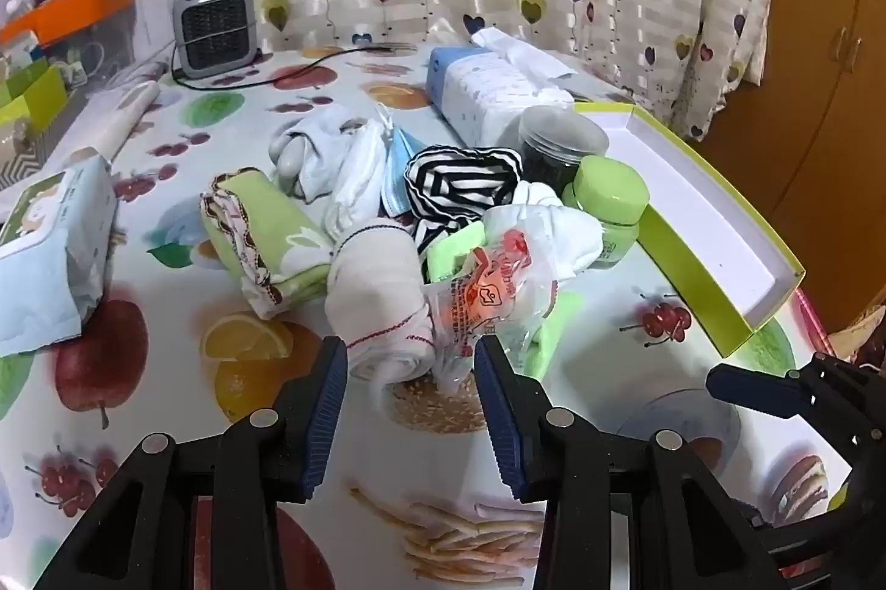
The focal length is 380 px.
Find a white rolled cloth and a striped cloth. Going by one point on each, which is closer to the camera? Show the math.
White rolled cloth: pixel (380, 304), depth ≈ 15.7 cm
Striped cloth: pixel (459, 188), depth ≈ 22.1 cm
Depths: 15.7 < 22.1
Closer to the camera: white rolled cloth
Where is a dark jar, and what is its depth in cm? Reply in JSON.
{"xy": [563, 140], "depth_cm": 23.5}
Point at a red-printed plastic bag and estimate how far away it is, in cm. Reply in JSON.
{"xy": [490, 286], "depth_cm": 16.7}
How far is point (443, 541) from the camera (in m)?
0.124
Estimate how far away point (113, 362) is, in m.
0.165
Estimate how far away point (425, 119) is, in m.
0.356
